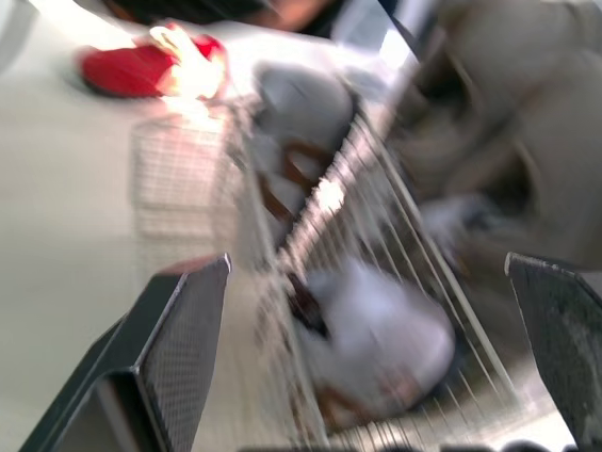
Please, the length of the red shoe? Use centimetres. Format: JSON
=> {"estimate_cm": 16.9}
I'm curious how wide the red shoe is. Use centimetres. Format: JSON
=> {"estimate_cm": 7.3}
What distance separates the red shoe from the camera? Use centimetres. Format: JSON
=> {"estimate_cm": 45.4}
